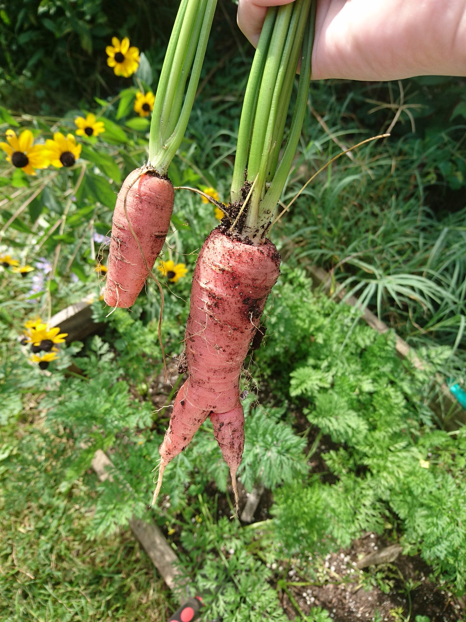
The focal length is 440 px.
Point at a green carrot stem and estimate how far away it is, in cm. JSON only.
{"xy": [251, 107], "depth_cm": 26.4}
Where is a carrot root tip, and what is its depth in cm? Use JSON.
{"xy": [159, 481], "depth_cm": 33.2}
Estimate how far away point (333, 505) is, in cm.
36.9
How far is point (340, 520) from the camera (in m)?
0.360
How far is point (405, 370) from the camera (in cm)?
44.9
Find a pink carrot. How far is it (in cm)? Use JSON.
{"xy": [146, 228], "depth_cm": 29.8}
